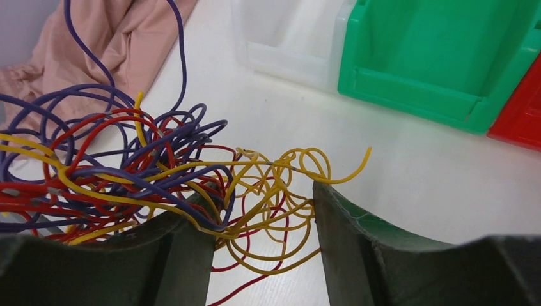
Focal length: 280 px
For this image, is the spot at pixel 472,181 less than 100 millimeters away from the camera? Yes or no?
No.
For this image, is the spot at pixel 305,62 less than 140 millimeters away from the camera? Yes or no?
No.
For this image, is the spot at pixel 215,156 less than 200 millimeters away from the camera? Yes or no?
No.
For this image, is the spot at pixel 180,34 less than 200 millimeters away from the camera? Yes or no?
No.
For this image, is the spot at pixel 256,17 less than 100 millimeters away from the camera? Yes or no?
No.
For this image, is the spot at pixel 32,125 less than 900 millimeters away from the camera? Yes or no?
Yes.
